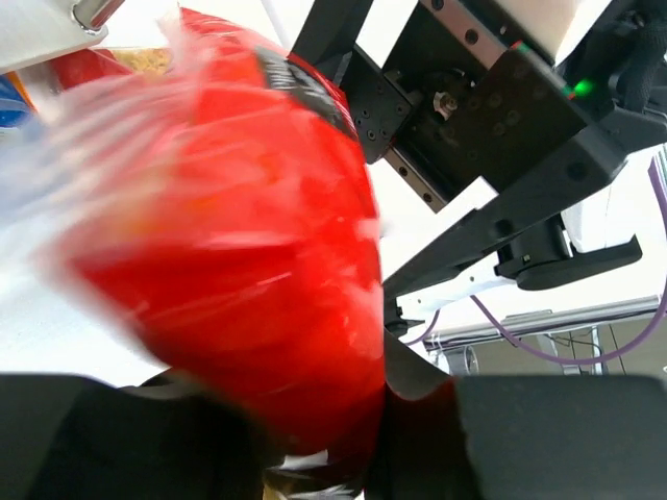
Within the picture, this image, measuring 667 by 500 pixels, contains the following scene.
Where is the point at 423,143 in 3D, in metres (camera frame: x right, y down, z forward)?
(0.046, -0.057, 0.209)

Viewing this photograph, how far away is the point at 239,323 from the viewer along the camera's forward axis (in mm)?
71

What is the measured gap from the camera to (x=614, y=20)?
207 millimetres

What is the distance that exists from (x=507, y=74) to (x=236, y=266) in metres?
0.138

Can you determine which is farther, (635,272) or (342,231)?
(635,272)

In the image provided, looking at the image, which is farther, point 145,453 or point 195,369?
point 195,369

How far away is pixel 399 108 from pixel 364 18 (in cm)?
4.3

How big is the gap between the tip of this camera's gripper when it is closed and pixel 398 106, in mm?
106

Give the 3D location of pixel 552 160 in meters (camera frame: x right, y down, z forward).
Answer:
(0.081, -0.034, 0.150)

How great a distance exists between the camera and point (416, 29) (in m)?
0.177

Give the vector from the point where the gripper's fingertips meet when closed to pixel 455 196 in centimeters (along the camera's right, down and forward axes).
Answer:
(7.1, -4.7, 6.7)

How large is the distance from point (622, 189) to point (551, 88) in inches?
10.12

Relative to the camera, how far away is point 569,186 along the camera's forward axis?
151 millimetres

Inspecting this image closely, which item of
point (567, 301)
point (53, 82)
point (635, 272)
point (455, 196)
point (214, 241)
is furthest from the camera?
point (567, 301)

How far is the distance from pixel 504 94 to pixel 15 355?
390 millimetres

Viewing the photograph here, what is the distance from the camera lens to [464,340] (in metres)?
1.005

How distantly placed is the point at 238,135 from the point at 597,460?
73 mm

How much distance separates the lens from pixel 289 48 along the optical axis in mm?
863

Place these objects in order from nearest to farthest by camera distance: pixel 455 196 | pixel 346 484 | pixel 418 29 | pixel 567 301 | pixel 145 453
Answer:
pixel 145 453, pixel 346 484, pixel 418 29, pixel 455 196, pixel 567 301

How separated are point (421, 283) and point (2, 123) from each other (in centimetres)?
36.0

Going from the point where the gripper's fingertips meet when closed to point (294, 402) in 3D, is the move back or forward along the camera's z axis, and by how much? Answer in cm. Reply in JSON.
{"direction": "back", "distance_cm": 7.4}

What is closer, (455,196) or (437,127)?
(437,127)

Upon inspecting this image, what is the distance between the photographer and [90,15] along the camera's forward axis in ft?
1.265

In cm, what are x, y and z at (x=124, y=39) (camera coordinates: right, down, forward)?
(-26.8, -27.6, 51.9)

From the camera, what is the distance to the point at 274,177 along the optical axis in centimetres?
7.8

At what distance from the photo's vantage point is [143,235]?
0.224 feet

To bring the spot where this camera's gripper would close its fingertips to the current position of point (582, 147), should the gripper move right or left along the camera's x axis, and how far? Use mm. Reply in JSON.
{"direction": "right", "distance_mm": 94}
